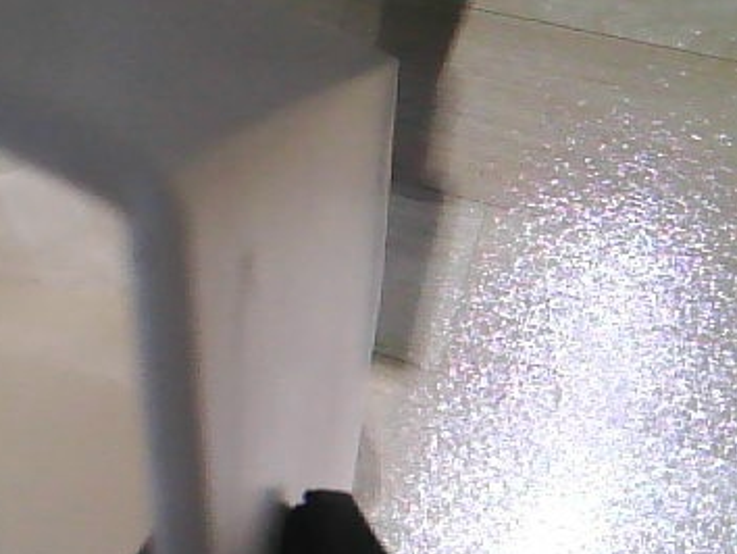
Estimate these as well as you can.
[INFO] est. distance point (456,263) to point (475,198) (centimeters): 4.8
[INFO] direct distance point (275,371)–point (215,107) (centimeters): 3.3
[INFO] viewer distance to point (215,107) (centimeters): 8.1
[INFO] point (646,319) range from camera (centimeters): 73.8
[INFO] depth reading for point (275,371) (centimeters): 10.4
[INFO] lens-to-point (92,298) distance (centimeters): 51.2
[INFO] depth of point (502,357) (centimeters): 75.8
